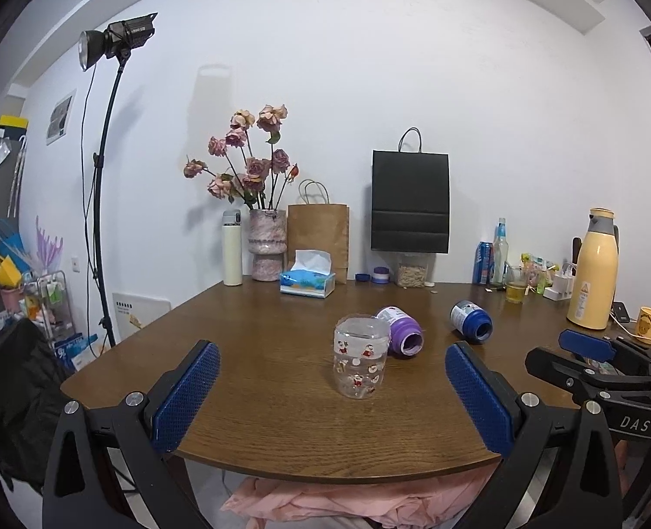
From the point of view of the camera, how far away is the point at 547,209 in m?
0.866

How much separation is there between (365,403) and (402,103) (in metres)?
0.989

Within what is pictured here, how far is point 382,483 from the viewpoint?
183 mm

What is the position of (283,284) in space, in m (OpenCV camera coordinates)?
(-0.118, 0.057, 0.750)

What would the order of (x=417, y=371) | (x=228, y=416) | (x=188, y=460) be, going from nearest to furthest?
1. (x=188, y=460)
2. (x=228, y=416)
3. (x=417, y=371)

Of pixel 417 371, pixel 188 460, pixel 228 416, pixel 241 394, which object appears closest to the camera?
pixel 188 460

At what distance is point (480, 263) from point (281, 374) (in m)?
0.867

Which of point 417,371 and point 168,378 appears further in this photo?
point 417,371

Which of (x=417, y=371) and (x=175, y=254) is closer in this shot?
(x=417, y=371)

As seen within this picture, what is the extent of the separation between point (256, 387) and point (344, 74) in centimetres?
105.6

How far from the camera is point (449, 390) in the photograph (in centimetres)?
30.9

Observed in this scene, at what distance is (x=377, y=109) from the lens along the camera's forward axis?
866 millimetres

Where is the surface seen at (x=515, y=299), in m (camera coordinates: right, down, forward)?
(0.593, 0.110, 0.678)

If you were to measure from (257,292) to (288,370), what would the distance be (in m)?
0.431

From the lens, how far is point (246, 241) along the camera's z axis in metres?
0.969

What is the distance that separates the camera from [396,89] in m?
0.843

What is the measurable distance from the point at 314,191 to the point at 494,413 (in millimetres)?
933

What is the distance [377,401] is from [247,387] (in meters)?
0.168

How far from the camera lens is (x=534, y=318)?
54.1 centimetres

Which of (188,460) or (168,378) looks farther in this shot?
(188,460)

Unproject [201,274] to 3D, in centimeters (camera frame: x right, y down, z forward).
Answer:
(-51.4, 4.0, 102.5)

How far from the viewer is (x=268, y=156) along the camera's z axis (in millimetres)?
923

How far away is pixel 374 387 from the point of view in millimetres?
299
